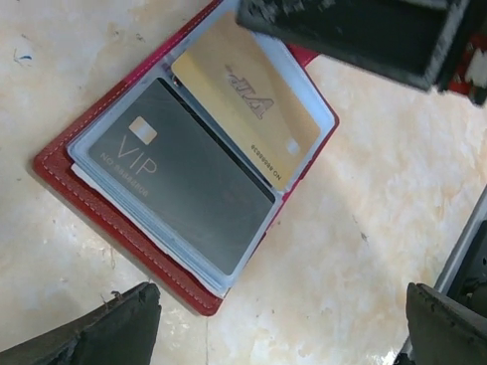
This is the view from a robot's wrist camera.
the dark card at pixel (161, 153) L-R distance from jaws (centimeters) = left 5.5
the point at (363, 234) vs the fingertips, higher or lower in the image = higher
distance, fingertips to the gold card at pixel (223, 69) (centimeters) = 13.1
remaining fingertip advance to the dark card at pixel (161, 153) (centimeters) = 7.4
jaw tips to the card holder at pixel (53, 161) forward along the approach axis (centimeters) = 5.2
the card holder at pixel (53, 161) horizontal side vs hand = left
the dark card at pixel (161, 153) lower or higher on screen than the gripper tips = higher
